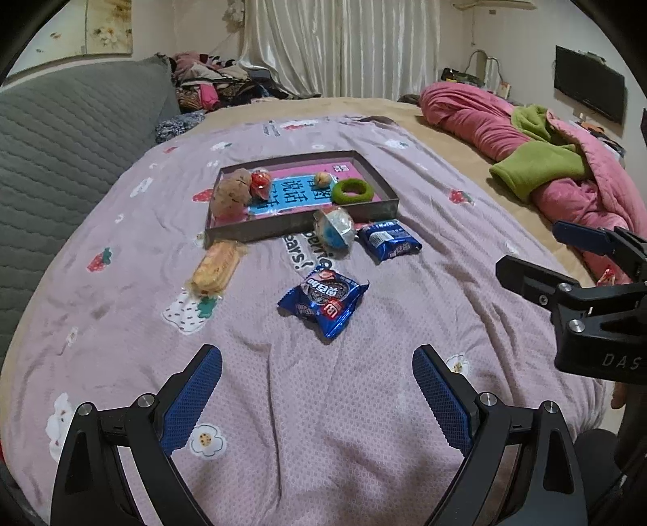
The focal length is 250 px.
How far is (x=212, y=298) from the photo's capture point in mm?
274

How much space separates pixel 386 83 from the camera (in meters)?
2.17

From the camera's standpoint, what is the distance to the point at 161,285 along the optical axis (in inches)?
11.13

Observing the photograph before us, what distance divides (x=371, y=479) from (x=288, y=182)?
486 mm

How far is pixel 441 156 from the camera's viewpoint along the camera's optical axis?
0.60m

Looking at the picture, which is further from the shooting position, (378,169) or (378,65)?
(378,65)

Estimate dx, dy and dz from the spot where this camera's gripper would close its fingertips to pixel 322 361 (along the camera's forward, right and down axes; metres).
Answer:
(0.087, 0.004, 0.041)

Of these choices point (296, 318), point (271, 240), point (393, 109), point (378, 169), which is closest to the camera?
point (296, 318)

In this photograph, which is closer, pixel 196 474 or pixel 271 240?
pixel 196 474

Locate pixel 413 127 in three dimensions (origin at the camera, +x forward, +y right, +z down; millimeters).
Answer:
(817, 376, -597)

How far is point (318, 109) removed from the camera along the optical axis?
105.0cm

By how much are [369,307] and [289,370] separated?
10.5cm

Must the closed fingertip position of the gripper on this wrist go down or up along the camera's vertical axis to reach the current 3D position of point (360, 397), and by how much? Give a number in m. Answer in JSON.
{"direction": "down", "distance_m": 0.065}

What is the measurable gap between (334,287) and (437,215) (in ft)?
0.81

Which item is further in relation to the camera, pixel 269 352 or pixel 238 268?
pixel 238 268

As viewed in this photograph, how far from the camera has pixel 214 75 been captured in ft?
4.30

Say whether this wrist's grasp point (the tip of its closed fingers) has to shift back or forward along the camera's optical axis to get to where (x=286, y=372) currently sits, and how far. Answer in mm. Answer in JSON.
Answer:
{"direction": "forward", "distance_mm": 79}

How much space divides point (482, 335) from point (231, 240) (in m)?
0.34

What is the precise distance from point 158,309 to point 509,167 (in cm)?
76.8

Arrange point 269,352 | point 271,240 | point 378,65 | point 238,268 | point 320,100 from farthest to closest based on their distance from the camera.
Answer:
1. point 378,65
2. point 320,100
3. point 271,240
4. point 238,268
5. point 269,352

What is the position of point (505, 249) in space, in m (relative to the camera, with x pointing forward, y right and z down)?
(0.311, 0.291, -0.044)

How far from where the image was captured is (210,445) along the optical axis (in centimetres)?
16.4

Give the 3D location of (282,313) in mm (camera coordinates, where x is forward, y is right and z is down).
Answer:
(262, -39, 39)

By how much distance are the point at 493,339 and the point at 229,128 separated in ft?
3.29

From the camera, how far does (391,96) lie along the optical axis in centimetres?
229.9

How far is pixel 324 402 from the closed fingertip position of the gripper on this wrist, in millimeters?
89

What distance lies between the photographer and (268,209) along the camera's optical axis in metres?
0.41
